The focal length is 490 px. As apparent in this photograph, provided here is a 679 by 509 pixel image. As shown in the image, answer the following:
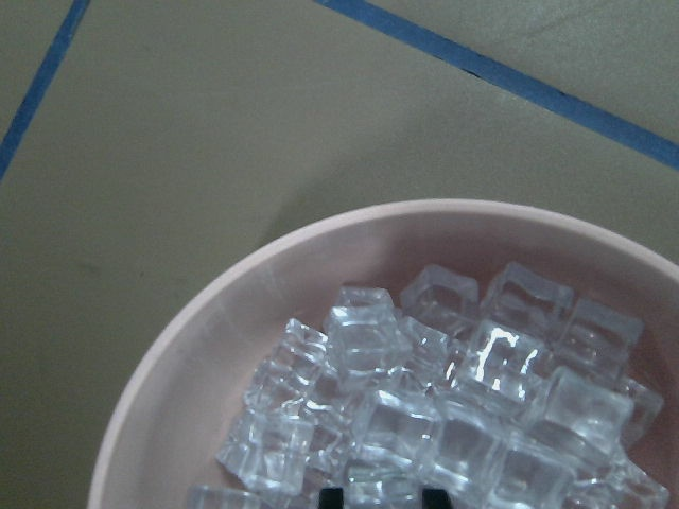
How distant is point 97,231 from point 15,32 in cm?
11.4

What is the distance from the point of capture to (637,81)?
21.7 centimetres

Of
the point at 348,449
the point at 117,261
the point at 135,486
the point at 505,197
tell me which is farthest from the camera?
the point at 117,261

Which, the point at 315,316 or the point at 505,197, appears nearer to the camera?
the point at 315,316

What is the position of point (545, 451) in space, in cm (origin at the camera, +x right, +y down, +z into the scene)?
(6.8, 6.6, 16.4)

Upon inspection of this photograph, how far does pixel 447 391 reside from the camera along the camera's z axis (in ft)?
0.561

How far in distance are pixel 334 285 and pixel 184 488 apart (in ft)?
0.299

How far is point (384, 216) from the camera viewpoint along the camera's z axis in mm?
131

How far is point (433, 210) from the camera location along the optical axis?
0.129 meters

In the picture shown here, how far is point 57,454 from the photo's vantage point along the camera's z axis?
246mm

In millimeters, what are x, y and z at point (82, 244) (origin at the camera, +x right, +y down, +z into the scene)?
(-130, -4, 247)

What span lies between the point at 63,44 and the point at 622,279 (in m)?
0.273

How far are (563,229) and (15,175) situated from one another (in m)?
0.260

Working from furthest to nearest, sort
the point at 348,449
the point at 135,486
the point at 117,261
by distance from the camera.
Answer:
the point at 117,261
the point at 348,449
the point at 135,486

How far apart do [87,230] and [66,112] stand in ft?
0.201

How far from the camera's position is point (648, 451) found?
6.83 inches

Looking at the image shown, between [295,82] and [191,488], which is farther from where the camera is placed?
[295,82]

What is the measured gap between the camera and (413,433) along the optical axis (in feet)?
0.561

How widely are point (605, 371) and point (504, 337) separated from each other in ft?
0.114

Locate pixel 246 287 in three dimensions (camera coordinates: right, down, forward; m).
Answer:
(-0.028, 0.010, 0.144)

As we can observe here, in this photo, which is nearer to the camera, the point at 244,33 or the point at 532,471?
the point at 532,471

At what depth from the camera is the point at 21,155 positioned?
0.825 ft

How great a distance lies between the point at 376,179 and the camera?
0.230 meters
